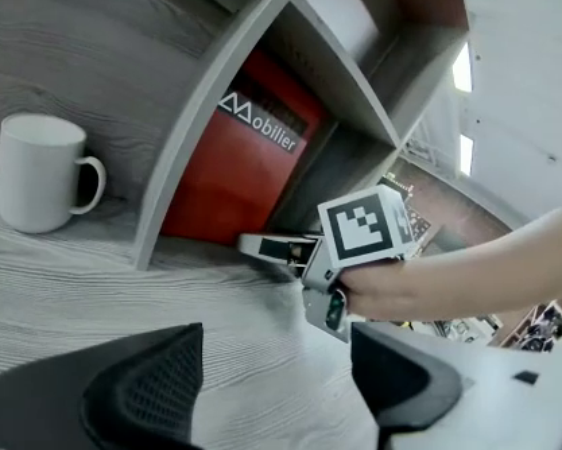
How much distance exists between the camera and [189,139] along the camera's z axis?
138 mm

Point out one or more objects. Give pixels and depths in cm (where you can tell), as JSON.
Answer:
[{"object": "slanted divider", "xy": [193, 105], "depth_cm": 14.2}, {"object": "white mug", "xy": [41, 170]}]

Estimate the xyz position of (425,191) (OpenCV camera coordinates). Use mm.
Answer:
(3629, -842, 4461)

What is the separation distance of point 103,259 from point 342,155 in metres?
0.37

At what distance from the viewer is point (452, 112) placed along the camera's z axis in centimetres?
228.3

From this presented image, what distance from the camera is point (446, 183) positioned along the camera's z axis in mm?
4096

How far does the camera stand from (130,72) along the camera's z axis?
0.541ft

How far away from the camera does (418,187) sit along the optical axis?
181.07 inches

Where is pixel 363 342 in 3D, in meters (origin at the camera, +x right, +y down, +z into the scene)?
(0.044, 0.063, 0.095)

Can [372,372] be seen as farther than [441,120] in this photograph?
No

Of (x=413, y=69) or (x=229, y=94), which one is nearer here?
(x=229, y=94)

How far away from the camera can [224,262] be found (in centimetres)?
28.0

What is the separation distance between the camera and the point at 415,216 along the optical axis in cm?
202.6

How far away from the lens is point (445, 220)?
4.00 m

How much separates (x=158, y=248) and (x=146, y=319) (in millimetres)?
97

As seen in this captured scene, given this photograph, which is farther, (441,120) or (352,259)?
(441,120)

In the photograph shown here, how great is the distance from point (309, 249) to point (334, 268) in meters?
0.04

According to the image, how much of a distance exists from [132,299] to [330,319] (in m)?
0.21
